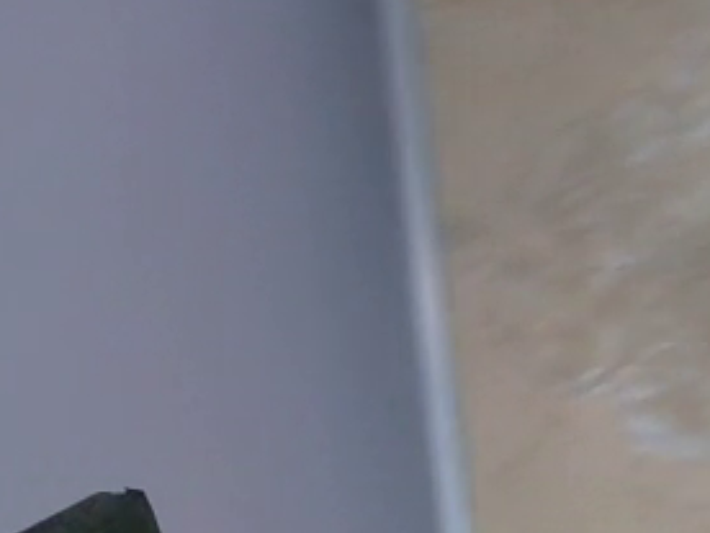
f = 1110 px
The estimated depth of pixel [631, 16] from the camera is 26 cm.
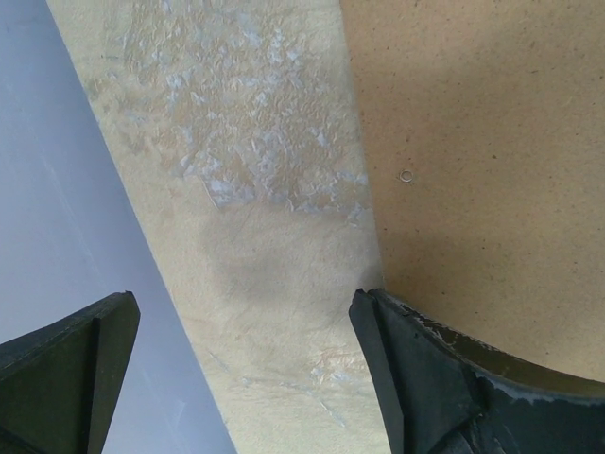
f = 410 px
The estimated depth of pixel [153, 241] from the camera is 19 cm.
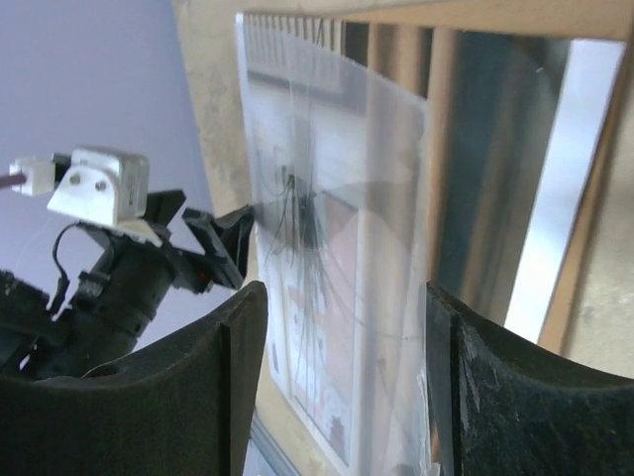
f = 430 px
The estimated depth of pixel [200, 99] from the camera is 49 cm.
